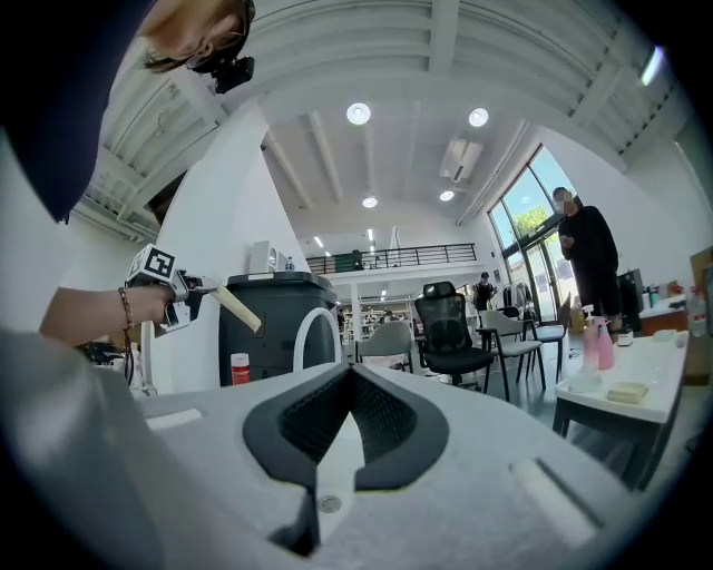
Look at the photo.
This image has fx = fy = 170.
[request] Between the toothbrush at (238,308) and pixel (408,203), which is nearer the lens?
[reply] The toothbrush at (238,308).
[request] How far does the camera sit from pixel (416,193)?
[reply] 19.6 feet.
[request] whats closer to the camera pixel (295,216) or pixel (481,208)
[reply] Pixel (481,208).
